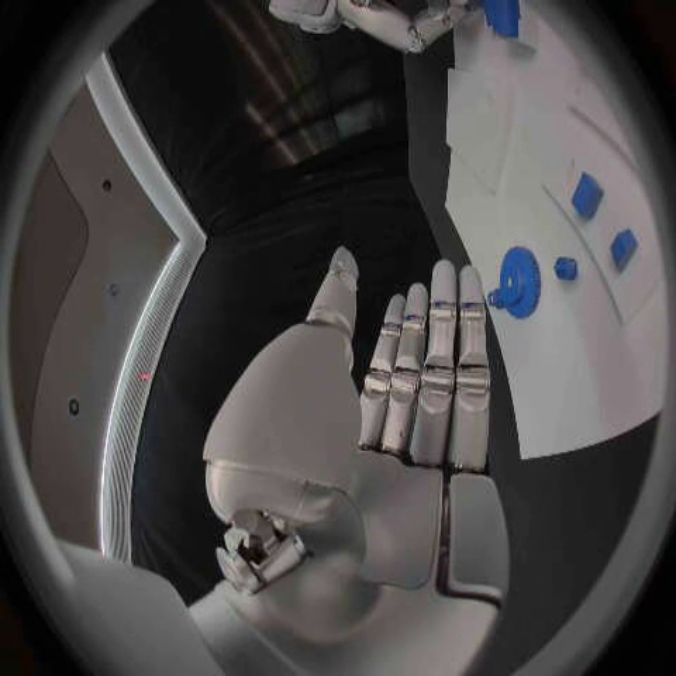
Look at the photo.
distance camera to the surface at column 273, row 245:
112.0 centimeters
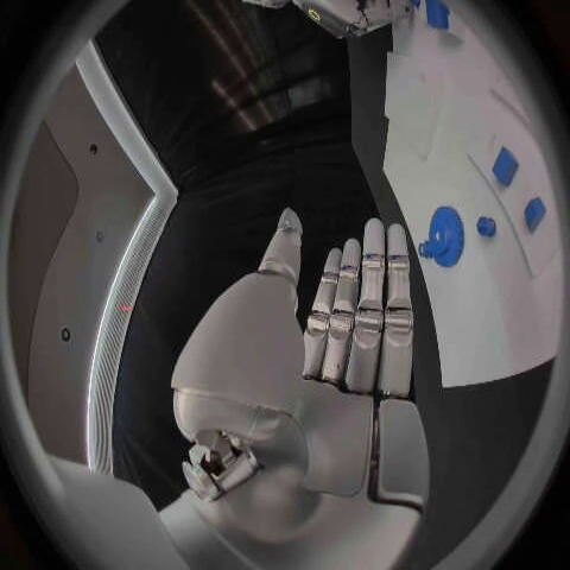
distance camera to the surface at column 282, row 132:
108.3 centimeters
